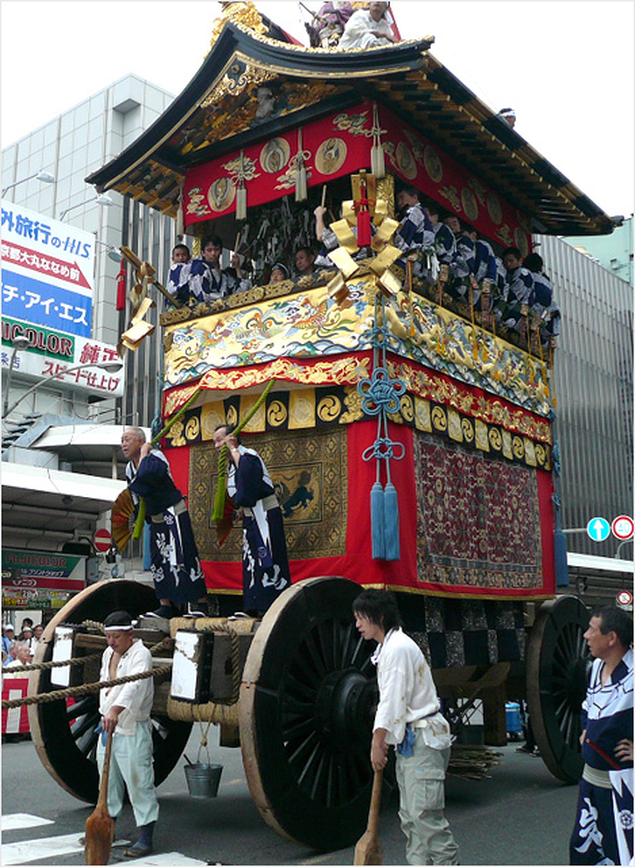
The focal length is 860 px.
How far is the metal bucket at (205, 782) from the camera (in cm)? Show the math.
Edges: (184, 770), (222, 770)
Real size ≈ 28.7 cm
Apparent size = 222 - 184 = 38 px
Depth = focal length × real size / apparent size = 860 × 28.7 / 38 = 649.5 cm
